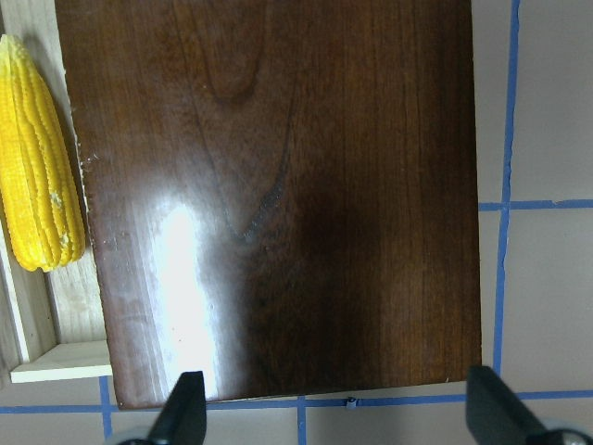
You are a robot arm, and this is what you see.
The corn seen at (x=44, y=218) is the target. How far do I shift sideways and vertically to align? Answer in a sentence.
Aligning the claw with the corn in the gripper's frame takes 217 millimetres to the left and 41 millimetres up.
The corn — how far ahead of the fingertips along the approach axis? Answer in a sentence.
In the pointing direction, the distance still to close between the jaws and the corn is 185 millimetres.
